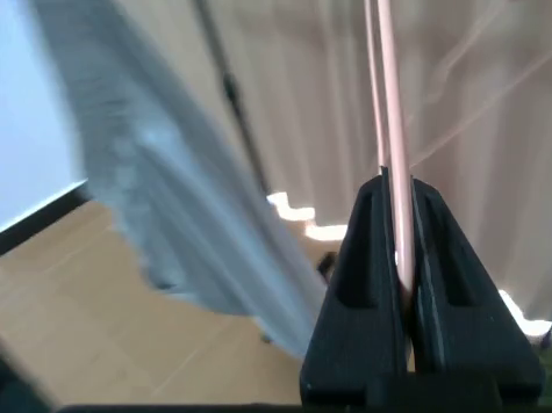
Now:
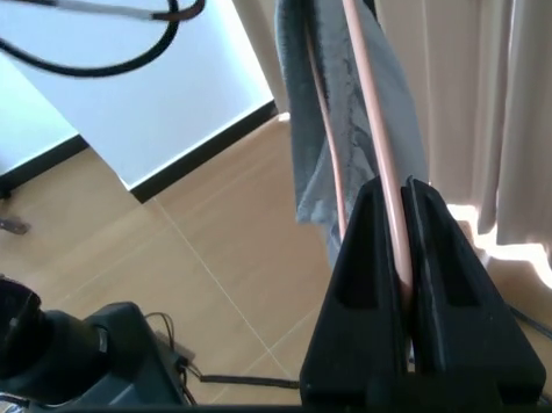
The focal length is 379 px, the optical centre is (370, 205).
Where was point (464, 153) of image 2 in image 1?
[329, 175]
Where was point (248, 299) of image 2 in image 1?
[134, 344]
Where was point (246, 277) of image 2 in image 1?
[131, 321]
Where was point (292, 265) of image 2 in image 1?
[181, 301]
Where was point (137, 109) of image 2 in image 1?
out of view
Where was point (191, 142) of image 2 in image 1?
[57, 187]
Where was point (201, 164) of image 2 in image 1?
[71, 210]
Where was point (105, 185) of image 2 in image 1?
out of view
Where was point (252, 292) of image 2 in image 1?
[139, 336]
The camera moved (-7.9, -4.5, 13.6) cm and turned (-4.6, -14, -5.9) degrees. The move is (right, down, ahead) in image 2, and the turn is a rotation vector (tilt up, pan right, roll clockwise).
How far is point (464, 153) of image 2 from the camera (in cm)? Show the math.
Same point in image 1: (329, 175)
Lens distortion: small
Without the rotation = (329, 175) rotated by (4.6, 14, 5.9) degrees = (427, 145)
Parallax in x = 427 - 464 = -37 px
Pixels from centre = 427 - 370 = 57 px
Depth = (focal length * move right - pixels from centre * move ahead) / parallax = (379 * (-7.9) - 57 * 13.6) / (-37) = (-2994.1 - 775.2) / (-37) = -3769.3 / (-37) = 101.9 cm
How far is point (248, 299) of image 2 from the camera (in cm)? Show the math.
Same point in image 1: (134, 344)
Lens distortion: small
Without the rotation = (134, 344) rotated by (4.6, 14, 5.9) degrees = (242, 280)
Parallax in y = 280 - 299 = -19 px
Pixels from centre = 280 - 205 = 75 px
Depth = (focal length * move down - pixels from centre * move ahead) / parallax = (379 * (-4.5) - 75 * 13.6) / (-19) = (-1705.5 - 1020) / (-19) = -2725.5 / (-19) = 143.4 cm
